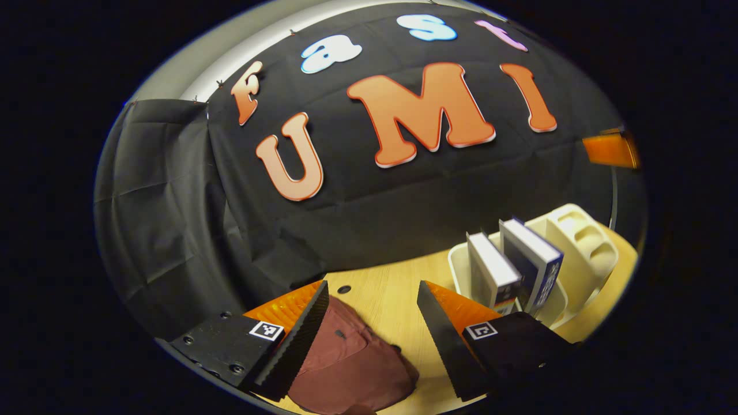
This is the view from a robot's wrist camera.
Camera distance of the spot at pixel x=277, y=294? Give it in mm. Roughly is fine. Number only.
707
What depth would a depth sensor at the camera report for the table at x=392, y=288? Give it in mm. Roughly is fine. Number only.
569
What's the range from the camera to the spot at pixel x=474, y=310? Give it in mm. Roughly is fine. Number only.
86
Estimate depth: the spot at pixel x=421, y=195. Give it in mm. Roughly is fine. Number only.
555
